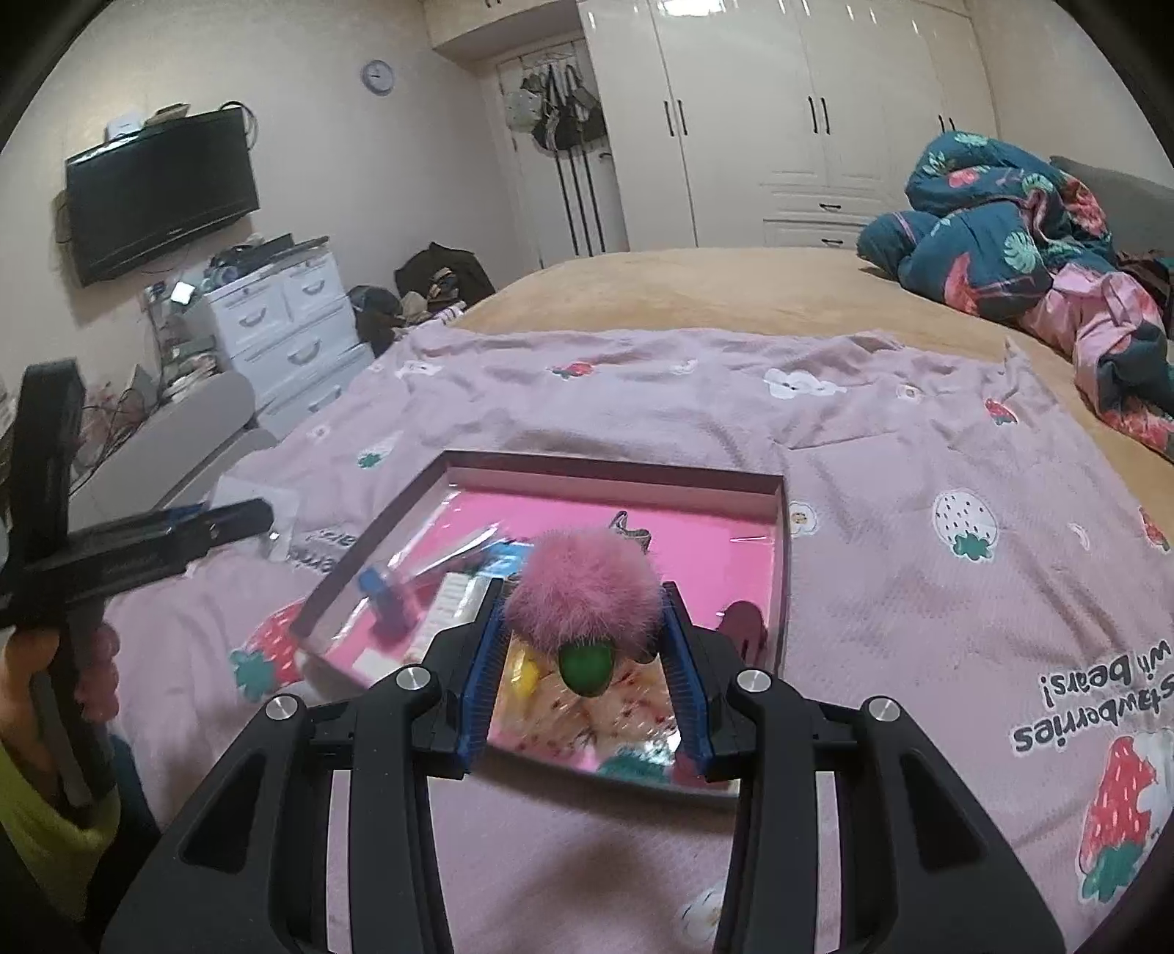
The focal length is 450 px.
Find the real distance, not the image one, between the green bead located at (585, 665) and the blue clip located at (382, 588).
22.3 centimetres

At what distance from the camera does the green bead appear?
9.4 centimetres

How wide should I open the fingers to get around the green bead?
1.3 centimetres

